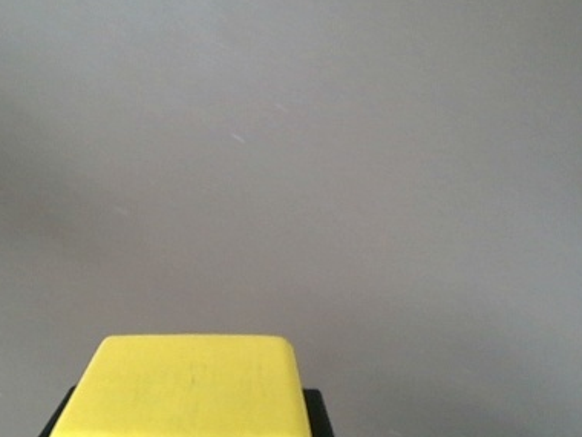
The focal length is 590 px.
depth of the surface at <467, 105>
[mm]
Close to 374 millimetres.
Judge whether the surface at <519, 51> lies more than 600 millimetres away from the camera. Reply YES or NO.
NO
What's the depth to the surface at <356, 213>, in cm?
Estimated at 38.7 centimetres.
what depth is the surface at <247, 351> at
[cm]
Approximately 14.5 centimetres.
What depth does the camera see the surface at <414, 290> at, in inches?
Around 15.4 inches.
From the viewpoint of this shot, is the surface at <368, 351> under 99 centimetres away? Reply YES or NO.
YES
